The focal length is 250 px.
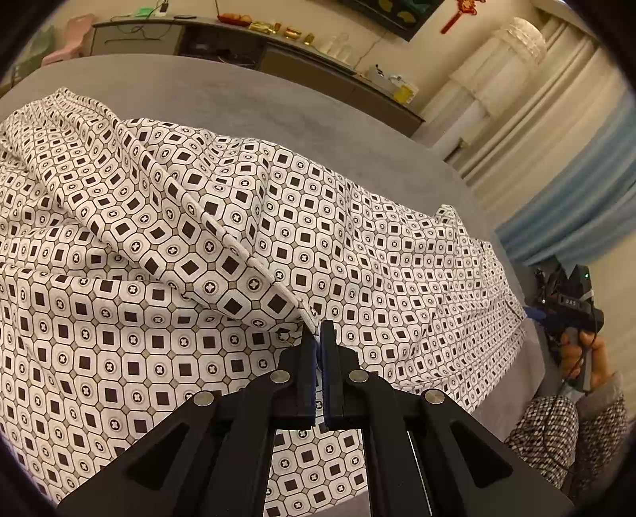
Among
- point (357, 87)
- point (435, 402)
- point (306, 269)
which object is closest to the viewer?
point (435, 402)

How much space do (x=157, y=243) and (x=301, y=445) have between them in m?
0.144

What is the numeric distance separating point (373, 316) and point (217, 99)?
38.9 cm

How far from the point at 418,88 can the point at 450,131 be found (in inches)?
17.79

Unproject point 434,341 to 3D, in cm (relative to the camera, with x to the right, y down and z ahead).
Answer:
(11.4, 7.4, 21.2)

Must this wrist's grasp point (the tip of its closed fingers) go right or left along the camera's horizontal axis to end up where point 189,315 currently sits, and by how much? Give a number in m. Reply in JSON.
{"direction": "left", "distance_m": 0.070}

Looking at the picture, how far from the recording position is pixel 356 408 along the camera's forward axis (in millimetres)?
69

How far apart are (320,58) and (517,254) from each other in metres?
1.850

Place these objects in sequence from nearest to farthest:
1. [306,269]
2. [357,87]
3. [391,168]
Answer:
[306,269] → [391,168] → [357,87]

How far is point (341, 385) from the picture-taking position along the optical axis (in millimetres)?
78

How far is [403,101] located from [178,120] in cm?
182.1

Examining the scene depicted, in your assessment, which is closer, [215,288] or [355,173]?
[215,288]

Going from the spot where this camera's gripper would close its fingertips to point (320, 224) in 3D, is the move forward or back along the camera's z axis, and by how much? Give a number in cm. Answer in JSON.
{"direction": "forward", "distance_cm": 5.2}

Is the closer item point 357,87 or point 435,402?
point 435,402

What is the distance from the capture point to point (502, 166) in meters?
1.360

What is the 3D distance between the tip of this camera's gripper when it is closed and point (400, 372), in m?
0.094

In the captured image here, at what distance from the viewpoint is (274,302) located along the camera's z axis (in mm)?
128

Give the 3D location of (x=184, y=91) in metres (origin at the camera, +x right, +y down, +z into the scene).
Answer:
(-0.215, -0.284, 0.285)

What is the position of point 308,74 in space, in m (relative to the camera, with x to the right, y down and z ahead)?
(-0.046, -1.152, 1.171)

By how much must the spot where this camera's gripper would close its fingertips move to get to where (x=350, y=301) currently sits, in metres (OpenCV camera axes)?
(0.025, -0.008, 0.048)

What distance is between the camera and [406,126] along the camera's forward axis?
156.7cm

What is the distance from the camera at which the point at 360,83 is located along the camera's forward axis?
1287mm

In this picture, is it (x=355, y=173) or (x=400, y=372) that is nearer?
(x=400, y=372)

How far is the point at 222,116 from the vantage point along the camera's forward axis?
291 mm

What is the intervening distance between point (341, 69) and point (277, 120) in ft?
4.447

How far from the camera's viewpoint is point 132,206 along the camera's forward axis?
0.120m

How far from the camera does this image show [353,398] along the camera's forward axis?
0.241ft
